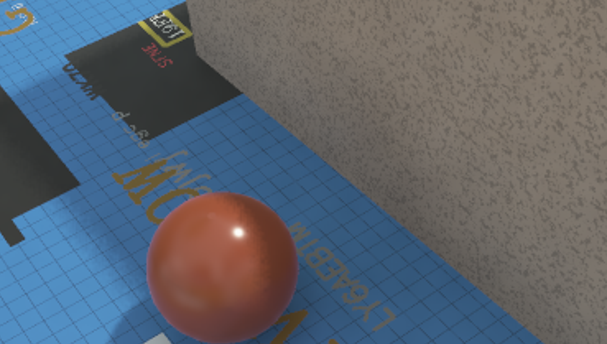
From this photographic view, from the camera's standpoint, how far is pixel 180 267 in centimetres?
36.4

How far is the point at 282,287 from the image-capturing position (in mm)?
373

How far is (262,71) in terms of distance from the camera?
475 mm

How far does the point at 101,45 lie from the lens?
0.544m
